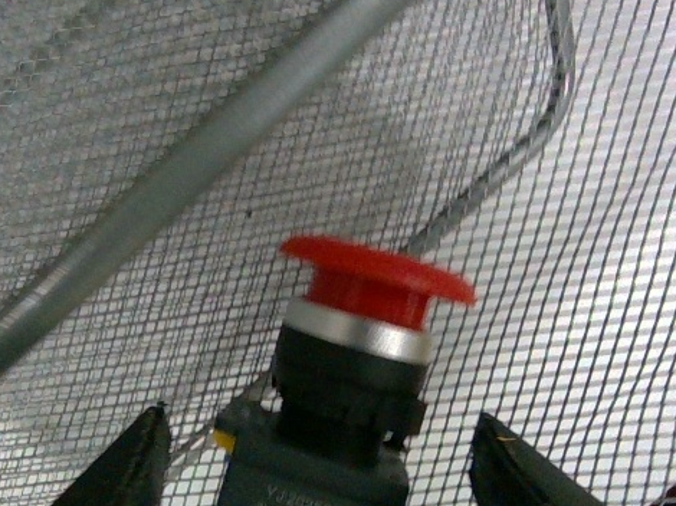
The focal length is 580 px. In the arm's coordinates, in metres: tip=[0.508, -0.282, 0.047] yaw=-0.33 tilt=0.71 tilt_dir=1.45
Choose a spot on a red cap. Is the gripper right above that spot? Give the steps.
Red cap: pixel (377, 273)
Going straight down, the gripper lands at: (309, 409)
Gap right in the image ≈ 0.011 m
Gap up in the image ≈ 0.023 m
Image right, in the arm's axes = (cos(yaw), sin(yaw)) = (cos(-0.33), sin(-0.33)) = (0.946, -0.324)
Image up, in the arm's axes = (-sin(yaw), cos(yaw)) = (0.324, 0.946)
Move = gap right * image right + gap up * image up = 0.011 * (0.946, -0.324) + 0.023 * (0.324, 0.946) = (0.018, 0.018) m
New position = tip + move = (0.508, -0.282) + (0.018, 0.018) = (0.526, -0.264) m
Length of the move = sqrt(0.018^2 + 0.018^2) = 0.025 m
Lined up (within 0.02 m)? 0.025 >= 0.02, so no
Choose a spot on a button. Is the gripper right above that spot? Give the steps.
Button: pixel (334, 475)
Going straight down, the gripper lands at: (309, 409)
Gap right in the image ≈ 0.005 m
Gap up in the image ≈ -0.010 m
Image right, in the arm's axes = (cos(yaw), sin(yaw)) = (cos(-0.33), sin(-0.33)) = (0.946, -0.324)
Image up, in the arm's axes = (-sin(yaw), cos(yaw)) = (0.324, 0.946)
Move = gap right * image right + gap up * image up = 0.005 * (0.946, -0.324) + (-0.010) * (0.324, 0.946) = (0.001, -0.011) m
New position = tip + move = (0.508, -0.282) + (0.001, -0.011) = (0.509, -0.293) m
Length of the move = sqrt(0.001^2 + (-0.011)^2) = 0.011 m
Lined up (within 0.02 m)? 0.011 < 0.02, so yes
